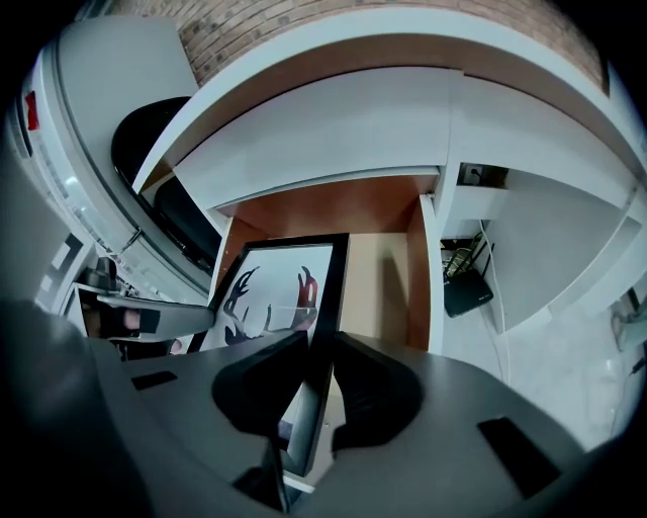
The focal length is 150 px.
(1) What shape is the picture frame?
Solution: The picture frame is rectangular.
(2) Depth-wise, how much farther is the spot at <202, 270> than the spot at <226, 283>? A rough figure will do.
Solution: 22 centimetres
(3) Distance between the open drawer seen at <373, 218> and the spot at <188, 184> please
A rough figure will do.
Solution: 26 centimetres
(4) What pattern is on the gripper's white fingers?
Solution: Black
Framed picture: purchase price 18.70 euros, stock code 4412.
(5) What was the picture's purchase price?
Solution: 18.70 euros
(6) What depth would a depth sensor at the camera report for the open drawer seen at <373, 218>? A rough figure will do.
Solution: 20 centimetres
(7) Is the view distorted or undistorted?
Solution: Distorted
